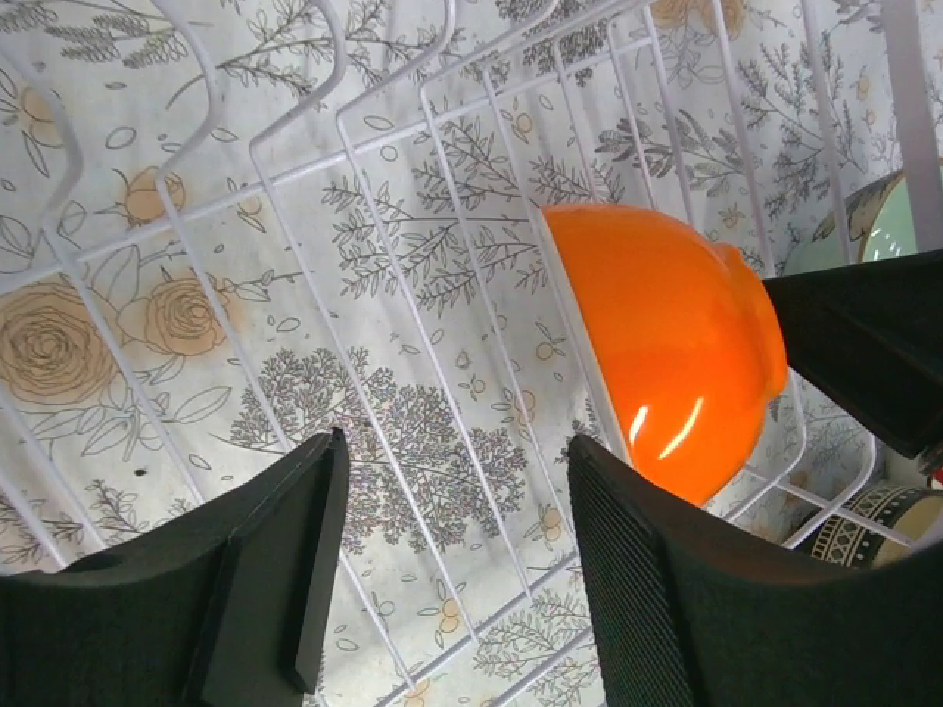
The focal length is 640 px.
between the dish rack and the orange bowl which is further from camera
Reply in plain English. Of the dish rack and the orange bowl, the one sitting further away is the dish rack.
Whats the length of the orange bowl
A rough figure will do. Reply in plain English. Judging from the image, the orange bowl is about 4 inches long.
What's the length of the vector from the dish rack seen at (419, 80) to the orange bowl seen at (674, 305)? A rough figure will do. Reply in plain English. Measured point to point, the dish rack seen at (419, 80) and the orange bowl seen at (674, 305) are 5 inches apart.
